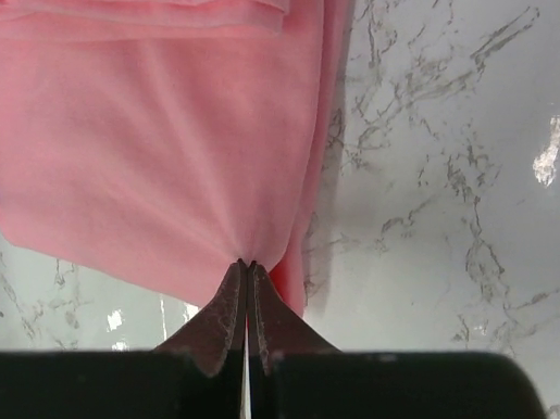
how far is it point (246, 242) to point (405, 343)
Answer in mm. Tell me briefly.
Straight line: 76mm.

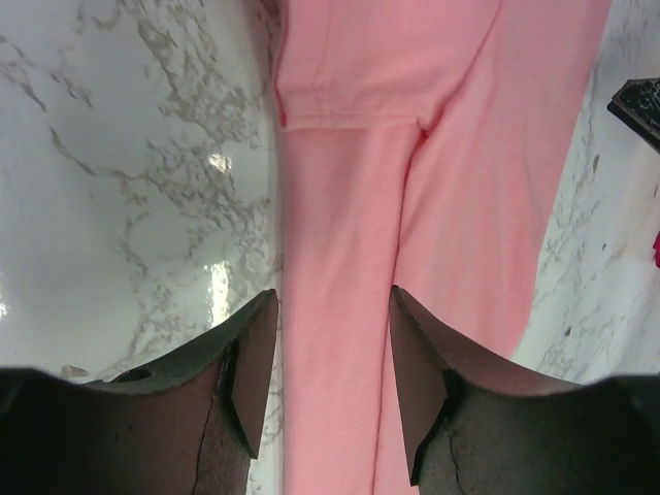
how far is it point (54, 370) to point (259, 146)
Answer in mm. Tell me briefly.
Straight line: 111mm.

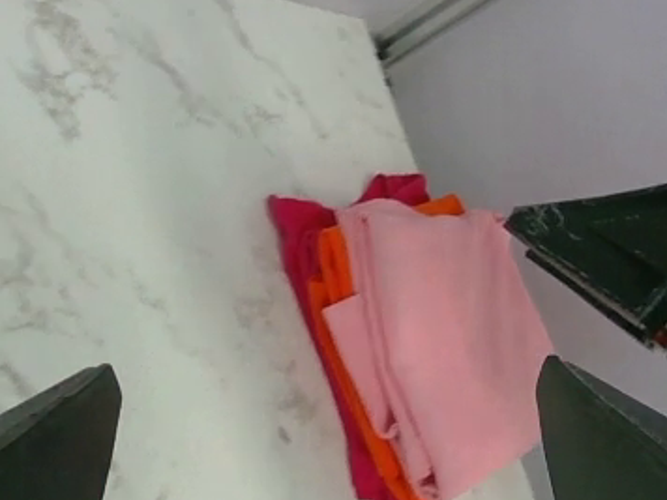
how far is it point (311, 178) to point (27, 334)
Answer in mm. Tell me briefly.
Straight line: 277mm.

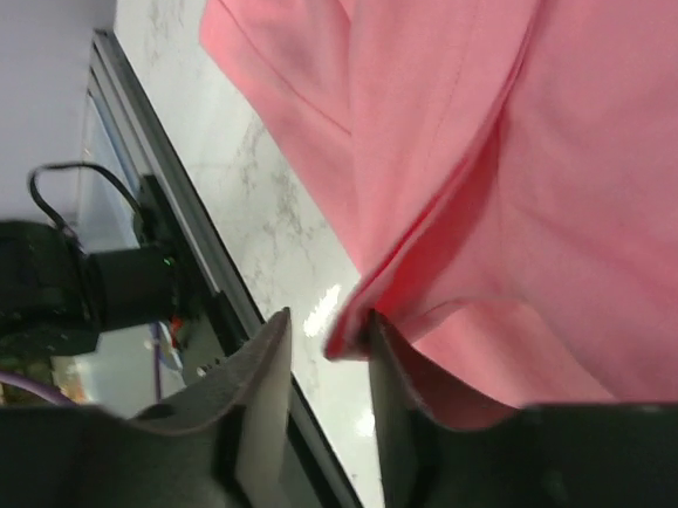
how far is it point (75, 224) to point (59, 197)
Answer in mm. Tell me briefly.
Straight line: 52mm.

